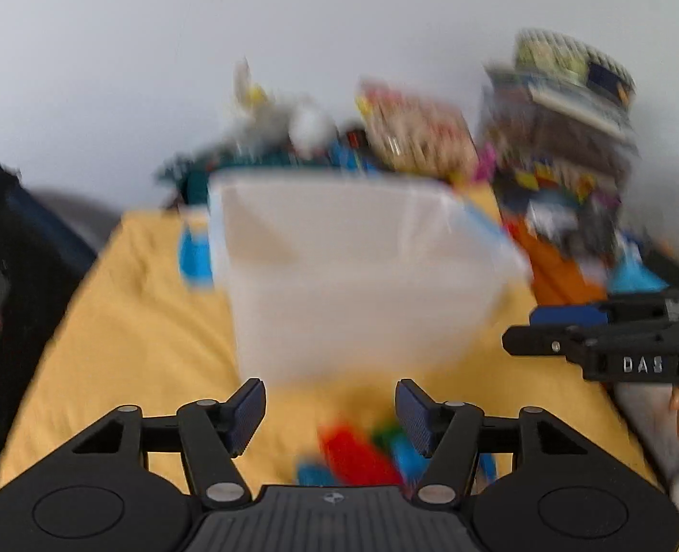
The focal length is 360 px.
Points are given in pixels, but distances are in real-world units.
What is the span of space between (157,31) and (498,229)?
72.1 centimetres

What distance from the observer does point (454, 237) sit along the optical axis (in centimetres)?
38.3

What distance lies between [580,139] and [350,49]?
0.482m

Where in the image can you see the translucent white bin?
(359, 271)

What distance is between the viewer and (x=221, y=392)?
0.270 m

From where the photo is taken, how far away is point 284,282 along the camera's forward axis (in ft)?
0.667

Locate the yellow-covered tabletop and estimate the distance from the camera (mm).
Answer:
[138, 330], 306 mm

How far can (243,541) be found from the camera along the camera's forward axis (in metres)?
0.044

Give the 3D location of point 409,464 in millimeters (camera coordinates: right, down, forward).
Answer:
(47, 122, 208)

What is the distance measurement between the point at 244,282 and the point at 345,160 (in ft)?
1.528

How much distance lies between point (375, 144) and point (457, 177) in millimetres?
165

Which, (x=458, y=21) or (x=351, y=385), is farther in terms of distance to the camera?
(x=458, y=21)

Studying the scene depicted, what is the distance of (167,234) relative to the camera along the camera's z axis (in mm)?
433

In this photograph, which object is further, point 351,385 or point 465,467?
point 351,385

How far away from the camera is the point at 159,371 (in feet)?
0.905

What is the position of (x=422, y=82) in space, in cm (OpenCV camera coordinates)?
(17.9, -42.1, 67.9)

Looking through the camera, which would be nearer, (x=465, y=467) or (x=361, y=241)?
(x=465, y=467)

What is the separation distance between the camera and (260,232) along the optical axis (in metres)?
0.356

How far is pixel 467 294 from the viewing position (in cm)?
27.5
